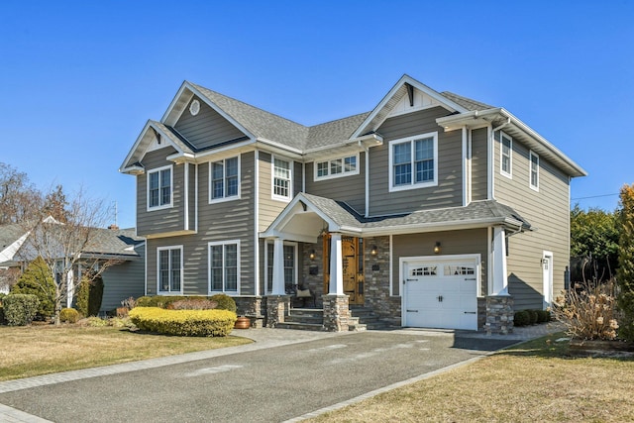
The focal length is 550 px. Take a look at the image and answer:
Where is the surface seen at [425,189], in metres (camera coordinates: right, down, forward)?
(3.43, -0.69, 17.25)

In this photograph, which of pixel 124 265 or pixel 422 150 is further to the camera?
pixel 124 265

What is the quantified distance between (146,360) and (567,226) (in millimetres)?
18540

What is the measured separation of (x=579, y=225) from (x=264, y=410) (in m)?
26.0

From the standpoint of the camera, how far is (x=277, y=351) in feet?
40.8

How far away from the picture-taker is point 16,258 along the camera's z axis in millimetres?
28906

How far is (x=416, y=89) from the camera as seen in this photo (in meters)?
17.5

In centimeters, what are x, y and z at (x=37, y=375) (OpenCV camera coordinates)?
(-494, 290, 962)

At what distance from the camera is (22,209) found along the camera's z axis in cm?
4659

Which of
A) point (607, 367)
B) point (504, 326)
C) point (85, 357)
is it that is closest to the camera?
point (607, 367)

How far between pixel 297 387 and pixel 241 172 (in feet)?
40.4

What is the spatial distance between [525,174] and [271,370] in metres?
12.7

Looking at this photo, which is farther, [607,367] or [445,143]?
[445,143]

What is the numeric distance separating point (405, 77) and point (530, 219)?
21.9ft

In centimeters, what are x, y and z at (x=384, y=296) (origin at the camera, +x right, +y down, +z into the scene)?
(221, 277, 1775)

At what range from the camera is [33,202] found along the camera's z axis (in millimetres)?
42969

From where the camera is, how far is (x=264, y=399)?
25.0 feet

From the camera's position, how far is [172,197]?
2172 centimetres

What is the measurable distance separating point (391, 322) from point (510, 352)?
6.35 m

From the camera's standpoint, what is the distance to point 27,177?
50125mm

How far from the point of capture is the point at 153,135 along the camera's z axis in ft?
74.3

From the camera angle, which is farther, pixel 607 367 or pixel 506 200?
pixel 506 200

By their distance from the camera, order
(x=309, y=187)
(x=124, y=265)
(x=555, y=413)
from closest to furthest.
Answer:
(x=555, y=413)
(x=309, y=187)
(x=124, y=265)
